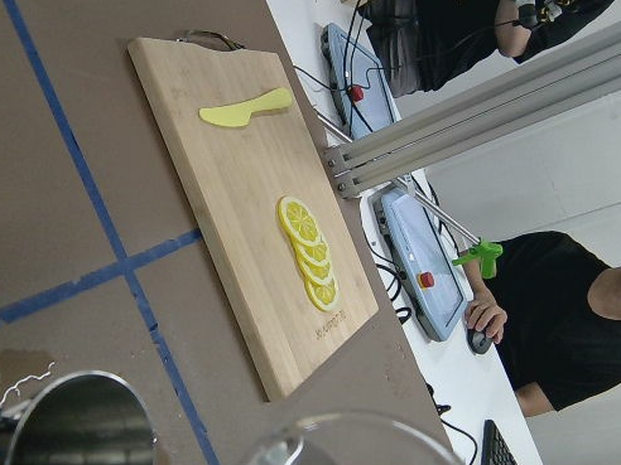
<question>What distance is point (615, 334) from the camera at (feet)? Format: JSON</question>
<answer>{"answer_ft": 5}</answer>
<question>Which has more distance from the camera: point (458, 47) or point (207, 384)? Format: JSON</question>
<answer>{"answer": "point (458, 47)"}</answer>
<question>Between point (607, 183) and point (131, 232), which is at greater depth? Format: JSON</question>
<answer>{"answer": "point (607, 183)"}</answer>
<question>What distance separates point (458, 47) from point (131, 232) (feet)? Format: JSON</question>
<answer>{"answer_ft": 5}</answer>
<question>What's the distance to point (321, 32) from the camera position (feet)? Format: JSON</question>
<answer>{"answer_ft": 4}</answer>
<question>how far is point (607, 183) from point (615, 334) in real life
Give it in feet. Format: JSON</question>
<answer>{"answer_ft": 3}</answer>
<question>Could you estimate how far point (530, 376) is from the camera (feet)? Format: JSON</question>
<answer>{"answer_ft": 5}</answer>
